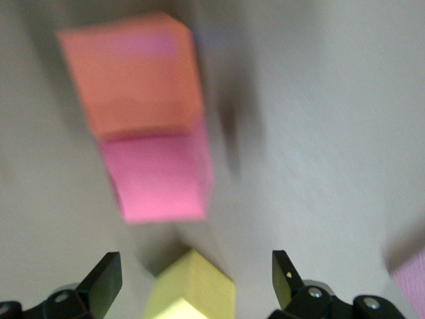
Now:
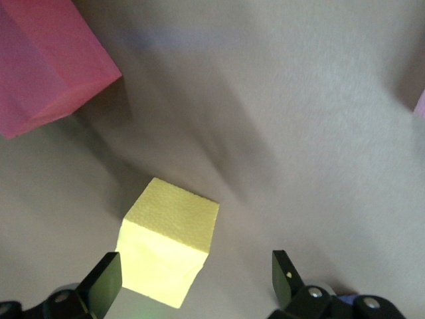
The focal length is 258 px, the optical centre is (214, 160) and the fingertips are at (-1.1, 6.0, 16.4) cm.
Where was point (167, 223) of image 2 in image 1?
[208, 306]
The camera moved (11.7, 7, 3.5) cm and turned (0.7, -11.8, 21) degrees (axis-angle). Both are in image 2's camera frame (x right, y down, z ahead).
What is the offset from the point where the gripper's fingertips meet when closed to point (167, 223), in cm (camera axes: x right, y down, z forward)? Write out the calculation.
In image 1: (208, 306)
Lens distortion: small
Corrected for the turn = (208, 306) rotated by (-0.7, 11.8, -21) degrees = (317, 298)
Shift in x = 317 - 167 = 150 px
Pixels from centre = 317 - 214 = 103 px
Depth = (focal length * move right - pixels from centre * move ahead) / shift = (258 * 11.7 - 103 * 3.5) / 150 = (3018.6 - 360.5) / 150 = 2658.1 / 150 = 17.7 cm
Right of the camera = (x - centre x) * depth / focal length = (167 - 214) * 17.7 / 258 = -3.2 cm
Down from the camera = (y - centre y) * depth / focal length = (223 - 160) * 17.7 / 258 = 4.3 cm
Offset = (right, down, depth) - fingertips = (-3.2, 4.3, 17.7) - (-1.1, 6.0, 16.4) = (-2.1, -1.7, 1.3) cm
Between the fingers? no
